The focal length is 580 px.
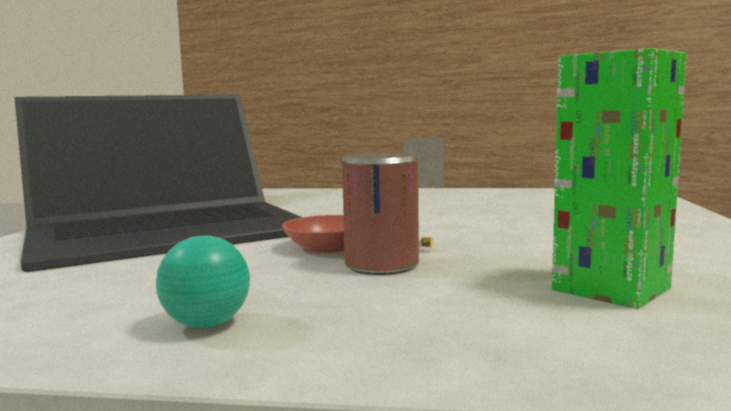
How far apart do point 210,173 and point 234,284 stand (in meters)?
0.53

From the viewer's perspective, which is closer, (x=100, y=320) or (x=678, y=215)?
(x=100, y=320)

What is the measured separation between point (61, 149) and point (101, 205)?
102 mm

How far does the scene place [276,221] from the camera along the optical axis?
0.76 m

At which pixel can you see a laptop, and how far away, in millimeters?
(136, 177), 858 millimeters

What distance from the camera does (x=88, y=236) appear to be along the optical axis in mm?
695

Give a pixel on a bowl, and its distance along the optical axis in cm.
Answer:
[317,238], 61.3 cm

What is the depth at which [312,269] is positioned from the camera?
1.886ft

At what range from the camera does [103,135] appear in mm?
865

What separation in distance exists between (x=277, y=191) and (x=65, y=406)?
2.579 ft

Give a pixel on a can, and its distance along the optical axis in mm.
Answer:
[381, 212], 536 mm

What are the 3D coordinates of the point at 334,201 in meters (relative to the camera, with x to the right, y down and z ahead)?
(-0.052, -0.007, 0.984)

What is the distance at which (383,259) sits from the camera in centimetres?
54.3

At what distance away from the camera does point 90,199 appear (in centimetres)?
81.9

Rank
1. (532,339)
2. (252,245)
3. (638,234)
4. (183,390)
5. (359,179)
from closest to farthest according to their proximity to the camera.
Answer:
(183,390) < (532,339) < (638,234) < (359,179) < (252,245)

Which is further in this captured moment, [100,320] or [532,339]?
[100,320]

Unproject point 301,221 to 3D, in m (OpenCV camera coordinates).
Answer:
(-0.076, 0.019, 0.690)

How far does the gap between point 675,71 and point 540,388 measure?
0.900 ft

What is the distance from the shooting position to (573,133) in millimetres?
461

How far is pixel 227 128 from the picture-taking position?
0.95m

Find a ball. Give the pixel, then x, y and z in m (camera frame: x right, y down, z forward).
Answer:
[202,282], at (-0.111, 0.052, 0.398)
